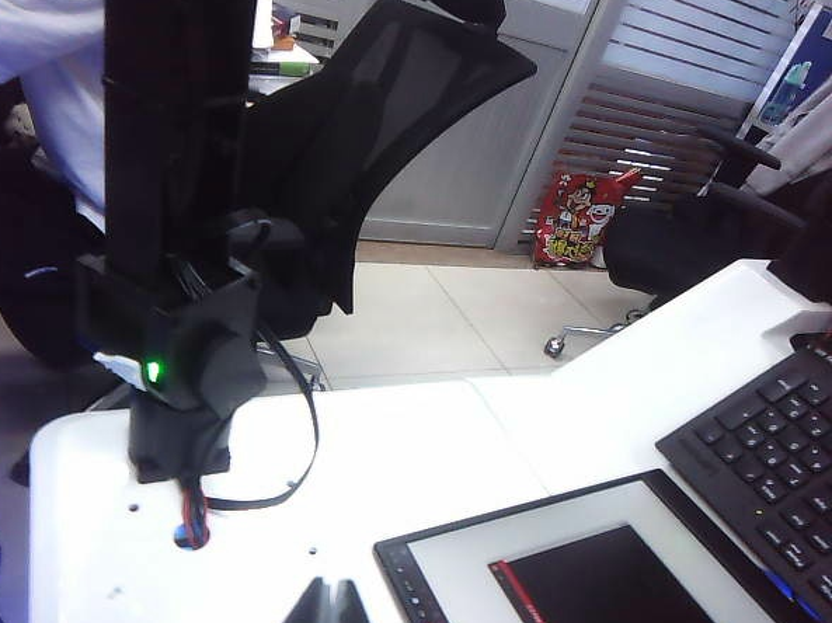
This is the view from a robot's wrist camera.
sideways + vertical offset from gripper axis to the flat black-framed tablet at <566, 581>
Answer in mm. 107 mm to the right, 228 mm down
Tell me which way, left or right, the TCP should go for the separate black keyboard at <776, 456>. right
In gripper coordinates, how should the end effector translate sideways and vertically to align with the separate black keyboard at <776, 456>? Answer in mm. 272 mm to the right, 213 mm down
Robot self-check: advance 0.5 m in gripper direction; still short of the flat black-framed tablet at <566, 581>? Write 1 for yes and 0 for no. 0
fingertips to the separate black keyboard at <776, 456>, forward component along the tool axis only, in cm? approx. 28 cm
